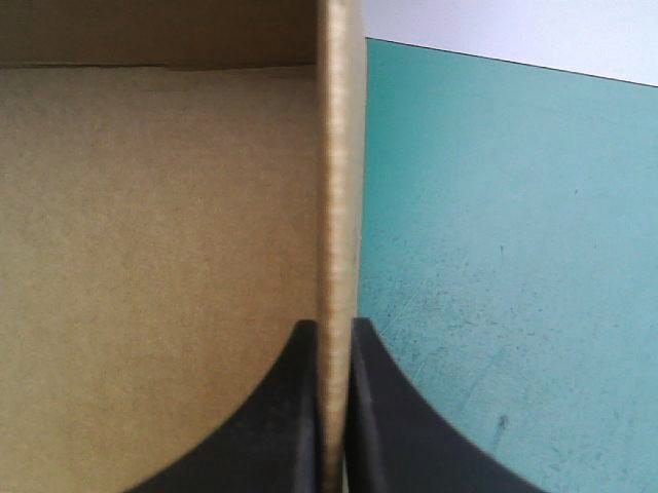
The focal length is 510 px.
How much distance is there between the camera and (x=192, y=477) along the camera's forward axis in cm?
6.2

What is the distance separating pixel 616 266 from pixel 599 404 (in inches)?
4.56

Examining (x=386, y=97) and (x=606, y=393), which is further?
(x=386, y=97)

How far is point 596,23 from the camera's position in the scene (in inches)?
22.06

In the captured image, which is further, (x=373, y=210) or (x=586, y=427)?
(x=373, y=210)

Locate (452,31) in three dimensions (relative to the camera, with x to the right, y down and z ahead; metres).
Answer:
(0.145, -0.223, 0.594)

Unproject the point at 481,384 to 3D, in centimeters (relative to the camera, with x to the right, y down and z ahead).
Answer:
(12.3, 13.0, 40.9)

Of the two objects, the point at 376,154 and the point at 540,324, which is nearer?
the point at 540,324

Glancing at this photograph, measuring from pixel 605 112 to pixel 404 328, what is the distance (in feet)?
0.958

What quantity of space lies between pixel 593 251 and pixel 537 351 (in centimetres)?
10.4

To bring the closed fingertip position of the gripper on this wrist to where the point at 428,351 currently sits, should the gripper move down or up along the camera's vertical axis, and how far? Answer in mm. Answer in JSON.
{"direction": "down", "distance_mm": 77}

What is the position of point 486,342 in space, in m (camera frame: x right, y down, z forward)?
(0.132, 0.100, 0.424)

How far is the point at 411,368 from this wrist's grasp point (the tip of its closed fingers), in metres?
0.324

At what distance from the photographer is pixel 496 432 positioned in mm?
391

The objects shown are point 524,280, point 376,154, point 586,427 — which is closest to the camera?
point 586,427

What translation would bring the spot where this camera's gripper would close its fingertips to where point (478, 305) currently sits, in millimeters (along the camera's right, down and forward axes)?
(128, 39, 316)

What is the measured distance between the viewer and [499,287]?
0.443 meters

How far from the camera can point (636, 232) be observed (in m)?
0.441

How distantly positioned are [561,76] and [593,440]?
35.1 cm

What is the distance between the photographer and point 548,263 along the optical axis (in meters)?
0.444

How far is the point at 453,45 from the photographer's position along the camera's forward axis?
58.4 cm

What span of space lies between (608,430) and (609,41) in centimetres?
39.7

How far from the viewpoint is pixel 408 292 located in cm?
45.6

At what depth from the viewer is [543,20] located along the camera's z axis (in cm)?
57.6

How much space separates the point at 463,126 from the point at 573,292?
0.197 m

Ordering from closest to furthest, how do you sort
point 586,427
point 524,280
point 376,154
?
point 586,427, point 524,280, point 376,154

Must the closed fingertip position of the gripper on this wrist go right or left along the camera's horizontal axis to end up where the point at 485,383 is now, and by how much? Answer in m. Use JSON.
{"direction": "right", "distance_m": 0.125}
